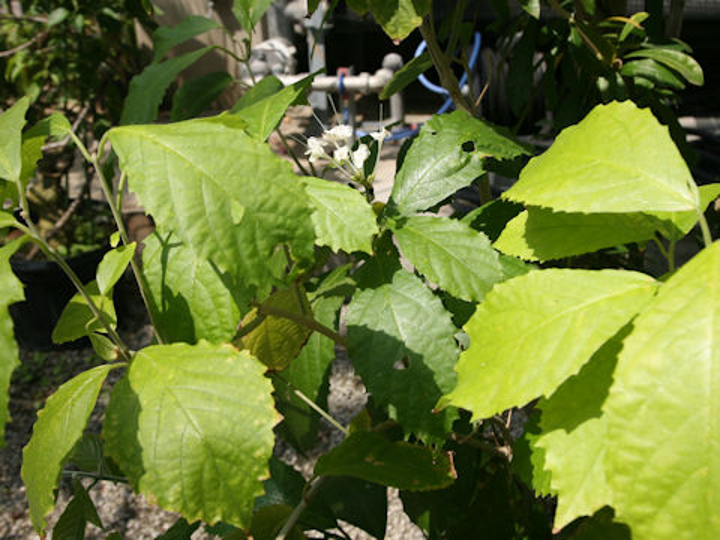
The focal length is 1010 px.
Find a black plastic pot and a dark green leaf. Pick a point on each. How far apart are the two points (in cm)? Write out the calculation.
Black plastic pot: at (48, 297), depth ≈ 163.0 cm
Dark green leaf: at (387, 462), depth ≈ 58.3 cm
Offset across the image ≈ 52.2 cm
Depth offset = 163.0 - 58.3 = 104.7 cm
Straight-line distance = sqrt(offset across the image^2 + depth offset^2) = sqrt(52.2^2 + 104.7^2) = 117.0 cm
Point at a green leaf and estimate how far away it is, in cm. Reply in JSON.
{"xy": [542, 333], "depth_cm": 45.1}
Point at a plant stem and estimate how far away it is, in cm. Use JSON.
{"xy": [119, 227], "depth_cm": 51.5}
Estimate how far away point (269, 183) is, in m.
0.47
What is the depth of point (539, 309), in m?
0.46
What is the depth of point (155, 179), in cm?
46.7
